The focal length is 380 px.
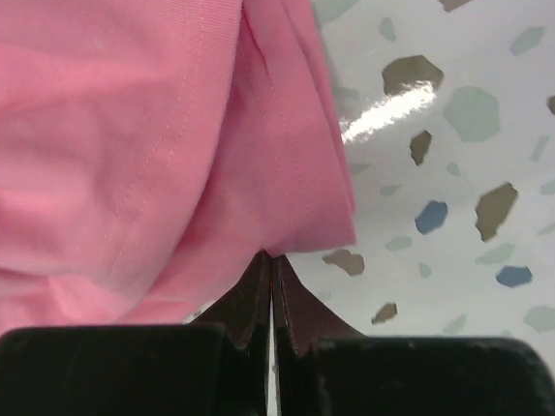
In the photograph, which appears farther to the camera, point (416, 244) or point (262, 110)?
point (416, 244)

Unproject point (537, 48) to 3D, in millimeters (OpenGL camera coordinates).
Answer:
(89, 54, -130)

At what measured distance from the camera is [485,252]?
0.540ft

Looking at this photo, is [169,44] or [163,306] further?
[163,306]

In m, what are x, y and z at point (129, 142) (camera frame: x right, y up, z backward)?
(-0.054, 0.024, -0.140)

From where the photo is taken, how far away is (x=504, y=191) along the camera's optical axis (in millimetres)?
153

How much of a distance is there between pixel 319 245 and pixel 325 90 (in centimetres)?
6.3

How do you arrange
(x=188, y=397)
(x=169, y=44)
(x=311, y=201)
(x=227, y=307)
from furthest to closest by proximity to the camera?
(x=311, y=201) → (x=169, y=44) → (x=227, y=307) → (x=188, y=397)

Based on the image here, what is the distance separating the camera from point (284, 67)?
134mm

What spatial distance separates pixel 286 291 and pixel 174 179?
6.5cm

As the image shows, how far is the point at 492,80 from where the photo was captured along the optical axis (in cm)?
13.5

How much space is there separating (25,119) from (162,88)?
5.4 cm

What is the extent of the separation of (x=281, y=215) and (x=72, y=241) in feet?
0.265

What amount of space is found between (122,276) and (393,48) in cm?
12.8

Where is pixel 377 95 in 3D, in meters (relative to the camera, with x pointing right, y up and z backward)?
(0.036, 0.041, -0.139)

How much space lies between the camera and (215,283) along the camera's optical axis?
0.534 ft

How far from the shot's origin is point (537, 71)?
133 mm

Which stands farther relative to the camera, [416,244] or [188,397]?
[416,244]

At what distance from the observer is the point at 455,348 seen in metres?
0.033

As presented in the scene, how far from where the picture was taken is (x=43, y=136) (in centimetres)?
13.9

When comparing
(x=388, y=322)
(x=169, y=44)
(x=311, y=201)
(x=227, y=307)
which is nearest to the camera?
(x=227, y=307)

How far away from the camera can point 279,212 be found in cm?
15.4

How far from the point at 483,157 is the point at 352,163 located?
0.051 meters
